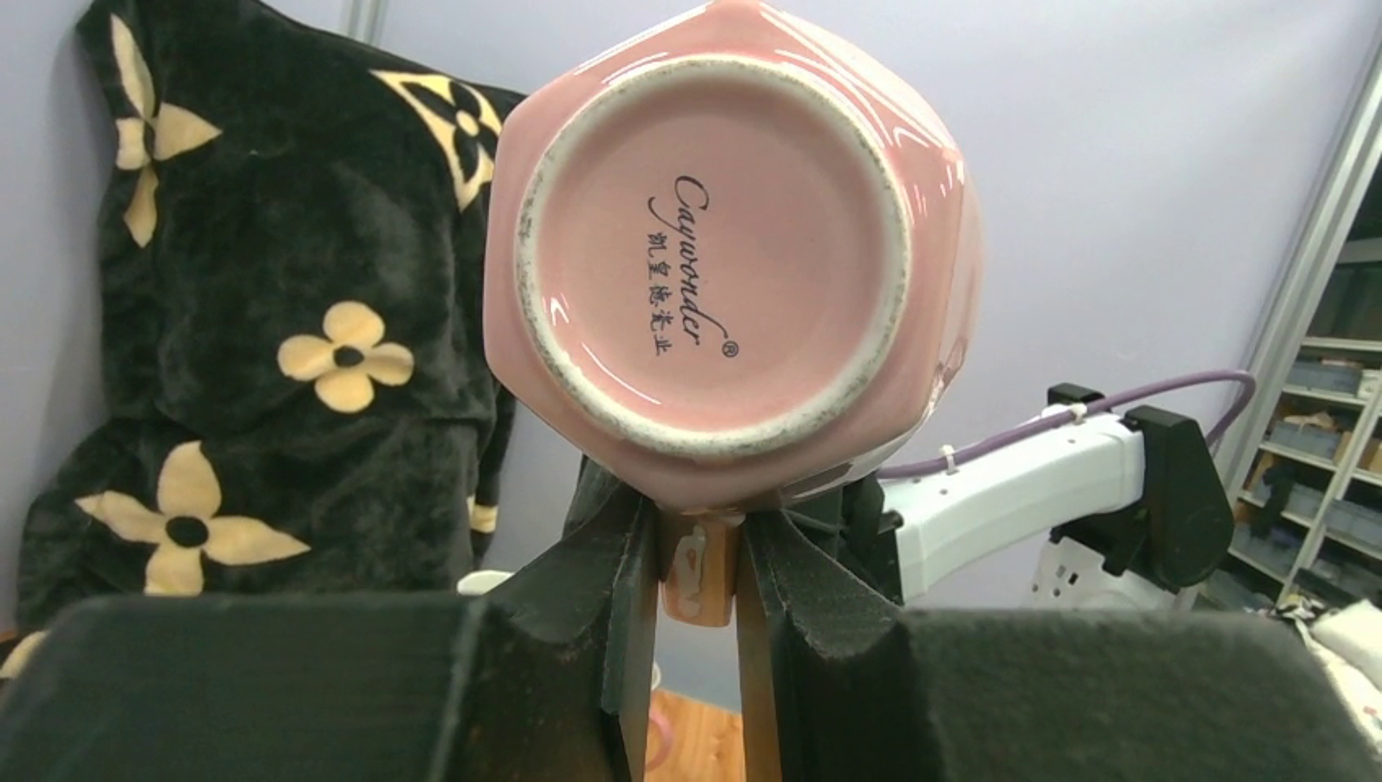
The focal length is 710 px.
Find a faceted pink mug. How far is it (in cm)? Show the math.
Location: (735, 256)
Opposite edges: (530, 98), (927, 412)
Size in pixels = sqrt((927 - 530)^2 + (412 - 98)^2) = 506 px
Actual size: about 6.3 cm
Depth = focal length * actual size / size in pixels = 710 * 6.3 / 506 = 8.8 cm
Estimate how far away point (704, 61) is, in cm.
7.8
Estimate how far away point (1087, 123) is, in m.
0.724
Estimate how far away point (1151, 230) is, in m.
0.734
